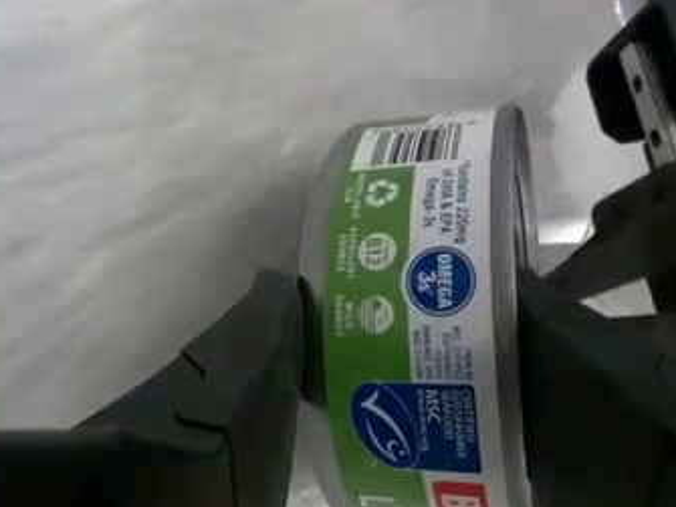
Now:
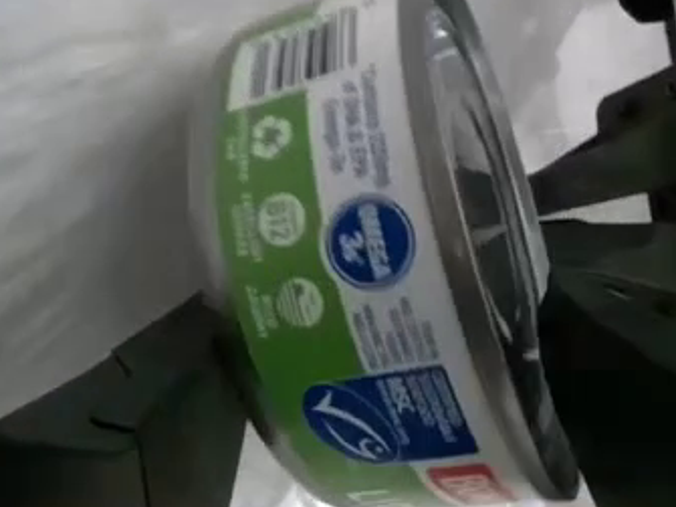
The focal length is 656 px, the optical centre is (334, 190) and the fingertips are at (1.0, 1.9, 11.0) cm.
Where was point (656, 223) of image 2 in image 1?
[659, 312]
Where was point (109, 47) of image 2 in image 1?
[115, 139]
